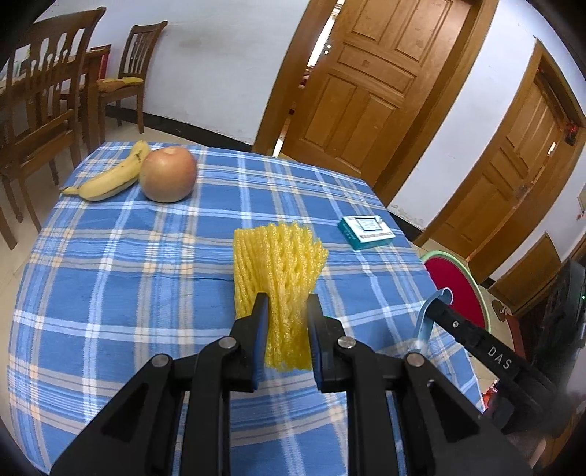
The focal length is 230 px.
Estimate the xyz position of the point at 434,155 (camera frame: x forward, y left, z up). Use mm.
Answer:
(1086, -871, 523)

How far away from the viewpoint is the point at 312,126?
59.35 inches

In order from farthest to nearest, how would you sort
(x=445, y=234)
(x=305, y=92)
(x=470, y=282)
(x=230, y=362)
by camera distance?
(x=445, y=234) → (x=305, y=92) → (x=470, y=282) → (x=230, y=362)

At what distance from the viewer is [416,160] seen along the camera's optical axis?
1.138 meters

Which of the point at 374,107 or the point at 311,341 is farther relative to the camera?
the point at 374,107

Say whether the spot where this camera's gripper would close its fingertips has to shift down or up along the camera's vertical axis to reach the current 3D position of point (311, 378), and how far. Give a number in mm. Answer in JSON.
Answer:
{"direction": "down", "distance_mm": 80}

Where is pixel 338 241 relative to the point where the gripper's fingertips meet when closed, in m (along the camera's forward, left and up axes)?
(0.171, -0.065, 0.036)

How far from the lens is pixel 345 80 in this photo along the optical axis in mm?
1211

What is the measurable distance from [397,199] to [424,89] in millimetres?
791

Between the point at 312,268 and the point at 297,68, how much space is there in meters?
1.349

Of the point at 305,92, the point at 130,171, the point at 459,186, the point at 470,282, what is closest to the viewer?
the point at 130,171

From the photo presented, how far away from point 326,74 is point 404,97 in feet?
1.828

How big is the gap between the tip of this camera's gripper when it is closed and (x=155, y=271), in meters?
0.131

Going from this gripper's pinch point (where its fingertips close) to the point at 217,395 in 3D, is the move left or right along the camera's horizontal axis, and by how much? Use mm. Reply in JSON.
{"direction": "left", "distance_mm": 20}

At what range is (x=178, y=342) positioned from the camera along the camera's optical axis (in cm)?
14.8

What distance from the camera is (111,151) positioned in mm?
264

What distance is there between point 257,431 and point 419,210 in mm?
1572

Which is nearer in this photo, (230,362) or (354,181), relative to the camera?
(230,362)

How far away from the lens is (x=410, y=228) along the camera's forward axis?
146.0 centimetres

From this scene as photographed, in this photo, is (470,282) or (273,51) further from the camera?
(273,51)

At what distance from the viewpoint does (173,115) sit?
1317mm

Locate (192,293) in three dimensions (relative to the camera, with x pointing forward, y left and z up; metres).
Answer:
(0.179, 0.085, -0.045)

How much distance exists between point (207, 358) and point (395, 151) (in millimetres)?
1610

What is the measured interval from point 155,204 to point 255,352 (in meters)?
0.228

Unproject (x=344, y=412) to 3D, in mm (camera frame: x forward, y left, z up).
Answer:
(150, -46, -146)

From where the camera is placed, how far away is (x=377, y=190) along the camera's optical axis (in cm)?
144.2

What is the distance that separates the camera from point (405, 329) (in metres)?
0.234
